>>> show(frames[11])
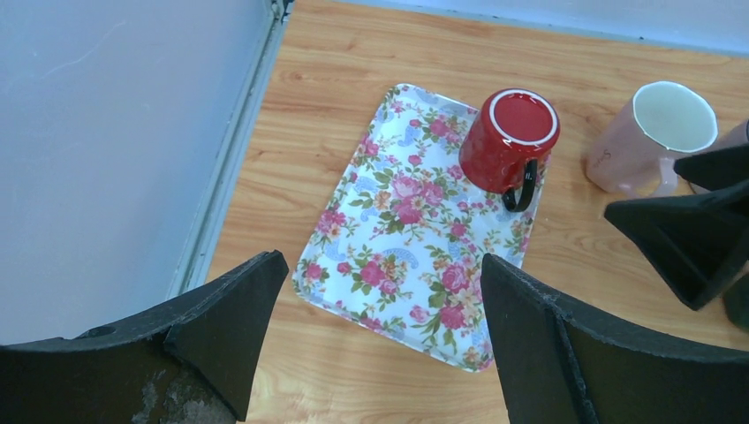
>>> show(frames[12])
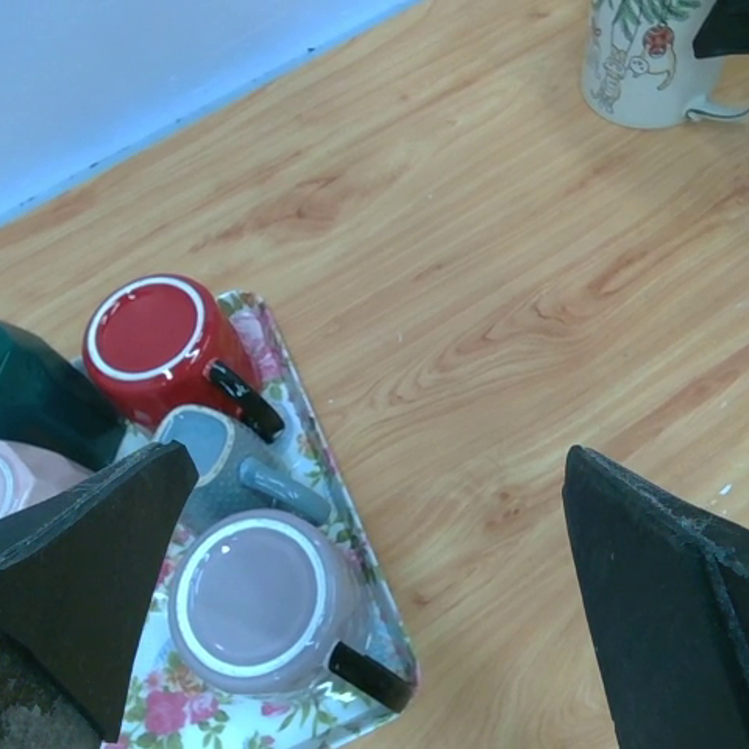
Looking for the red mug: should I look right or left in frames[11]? right
